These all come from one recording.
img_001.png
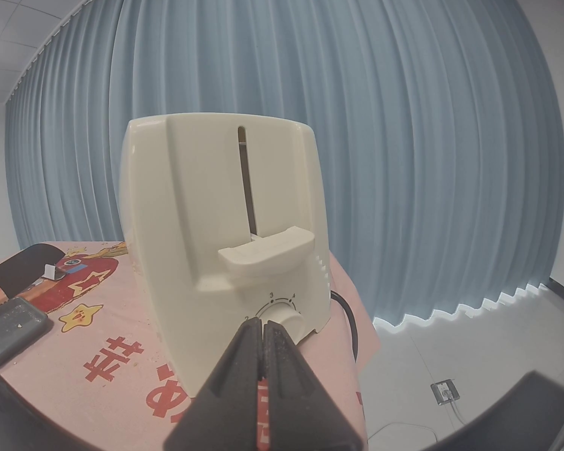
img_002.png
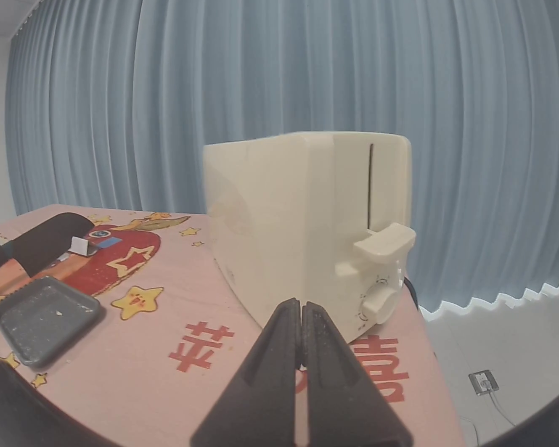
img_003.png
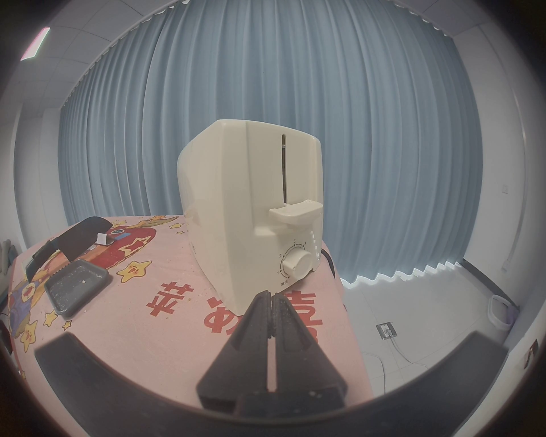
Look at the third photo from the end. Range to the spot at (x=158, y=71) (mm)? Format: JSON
{"estimate_mm": 748}
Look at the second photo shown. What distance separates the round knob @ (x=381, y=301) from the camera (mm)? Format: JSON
{"estimate_mm": 137}
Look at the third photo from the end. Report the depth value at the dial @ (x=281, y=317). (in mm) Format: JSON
{"estimate_mm": 100}
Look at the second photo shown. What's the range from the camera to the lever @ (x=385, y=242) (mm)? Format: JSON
{"estimate_mm": 126}
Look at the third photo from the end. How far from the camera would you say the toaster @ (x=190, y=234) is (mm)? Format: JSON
{"estimate_mm": 80}
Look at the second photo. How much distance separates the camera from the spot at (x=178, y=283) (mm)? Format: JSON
{"estimate_mm": 254}
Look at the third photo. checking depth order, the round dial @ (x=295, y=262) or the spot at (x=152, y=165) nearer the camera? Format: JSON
{"estimate": "round dial @ (x=295, y=262)"}
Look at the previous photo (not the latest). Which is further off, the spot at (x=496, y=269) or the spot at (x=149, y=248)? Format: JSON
{"estimate": "spot at (x=496, y=269)"}
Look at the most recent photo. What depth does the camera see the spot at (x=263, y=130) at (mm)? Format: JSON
{"estimate_mm": 98}
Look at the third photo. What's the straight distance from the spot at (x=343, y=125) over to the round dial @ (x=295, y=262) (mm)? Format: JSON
{"estimate_mm": 953}
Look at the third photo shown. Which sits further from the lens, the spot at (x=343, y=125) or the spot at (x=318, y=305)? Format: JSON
{"estimate": "spot at (x=343, y=125)"}
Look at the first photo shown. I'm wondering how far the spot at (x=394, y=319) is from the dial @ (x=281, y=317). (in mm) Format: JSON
{"estimate_mm": 1226}
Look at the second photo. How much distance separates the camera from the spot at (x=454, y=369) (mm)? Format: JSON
{"estimate_mm": 691}
